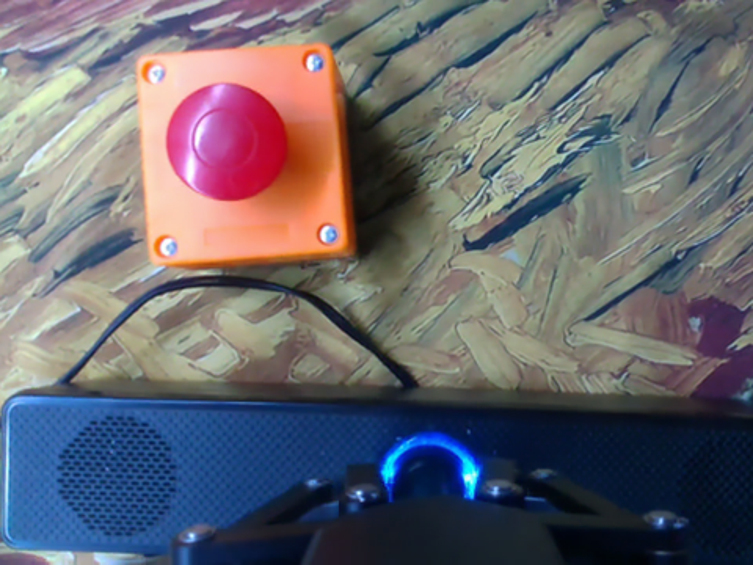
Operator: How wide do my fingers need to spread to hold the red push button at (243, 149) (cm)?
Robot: About 3.9 centimetres
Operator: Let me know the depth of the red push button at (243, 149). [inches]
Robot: About 9.4 inches
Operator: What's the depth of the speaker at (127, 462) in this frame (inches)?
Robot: About 10.4 inches
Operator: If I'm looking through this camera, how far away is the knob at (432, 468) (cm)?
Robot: About 26.2 centimetres
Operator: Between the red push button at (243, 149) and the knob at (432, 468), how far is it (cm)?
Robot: About 13.2 centimetres
